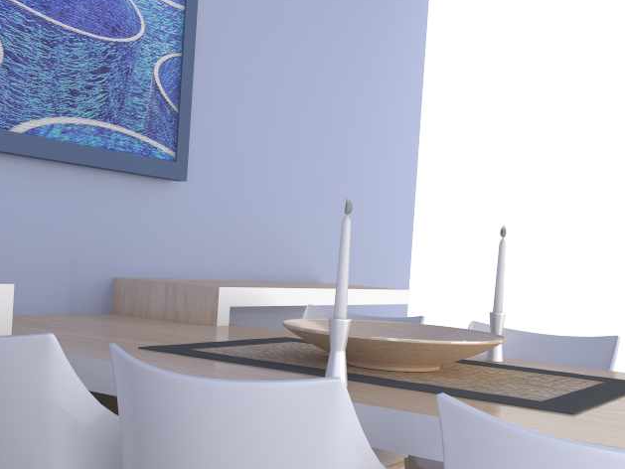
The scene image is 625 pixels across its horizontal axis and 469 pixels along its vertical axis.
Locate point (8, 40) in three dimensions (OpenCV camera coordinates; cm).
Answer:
(-86, -55, 252)

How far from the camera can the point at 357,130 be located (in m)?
4.27

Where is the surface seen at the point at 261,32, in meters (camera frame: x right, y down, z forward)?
(-0.21, -0.82, 3.61)

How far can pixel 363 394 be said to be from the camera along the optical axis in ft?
4.94

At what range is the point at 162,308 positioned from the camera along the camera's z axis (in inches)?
112

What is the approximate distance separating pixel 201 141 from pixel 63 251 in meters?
0.77

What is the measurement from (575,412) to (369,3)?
319 centimetres

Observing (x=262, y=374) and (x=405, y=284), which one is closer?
(x=262, y=374)

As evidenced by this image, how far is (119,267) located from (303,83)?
1.32m

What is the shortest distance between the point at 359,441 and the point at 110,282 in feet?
6.31

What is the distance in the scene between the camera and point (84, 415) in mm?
1533

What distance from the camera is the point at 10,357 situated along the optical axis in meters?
1.49

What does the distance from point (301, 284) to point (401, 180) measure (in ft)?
4.42

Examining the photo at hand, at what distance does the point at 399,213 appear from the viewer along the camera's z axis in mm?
4664

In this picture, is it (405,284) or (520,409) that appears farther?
(405,284)

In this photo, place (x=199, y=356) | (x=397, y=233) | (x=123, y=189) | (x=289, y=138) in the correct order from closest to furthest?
1. (x=199, y=356)
2. (x=123, y=189)
3. (x=289, y=138)
4. (x=397, y=233)

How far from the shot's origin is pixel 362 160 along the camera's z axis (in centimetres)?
432

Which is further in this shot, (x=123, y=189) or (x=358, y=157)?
(x=358, y=157)

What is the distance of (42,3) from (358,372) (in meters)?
1.54

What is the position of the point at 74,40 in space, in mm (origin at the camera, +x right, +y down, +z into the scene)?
(-728, -592, 2713)

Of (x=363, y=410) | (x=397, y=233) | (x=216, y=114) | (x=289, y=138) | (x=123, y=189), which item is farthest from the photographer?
(x=397, y=233)

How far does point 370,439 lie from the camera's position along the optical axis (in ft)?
4.59

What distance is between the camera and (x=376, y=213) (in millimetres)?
4452
